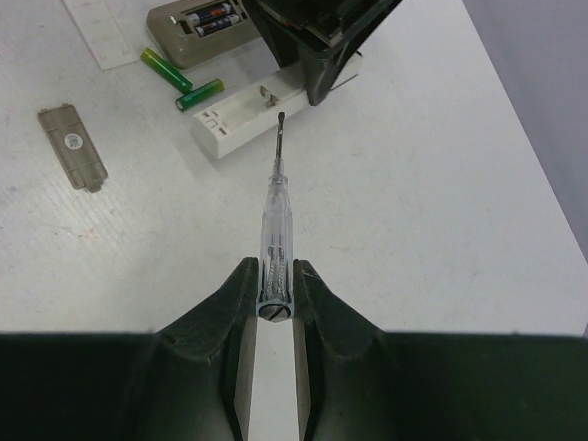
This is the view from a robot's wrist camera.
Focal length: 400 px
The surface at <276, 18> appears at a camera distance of 24.2 centimeters.
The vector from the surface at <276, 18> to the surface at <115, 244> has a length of 18.4 centimeters.
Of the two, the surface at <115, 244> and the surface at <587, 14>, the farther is the surface at <587, 14>.
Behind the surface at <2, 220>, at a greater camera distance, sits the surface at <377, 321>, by 15.3 centimeters.
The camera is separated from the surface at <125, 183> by 27.8 centimeters.
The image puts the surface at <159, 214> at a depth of 28.8 centimeters.
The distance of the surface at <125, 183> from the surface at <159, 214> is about 3.2 centimeters.
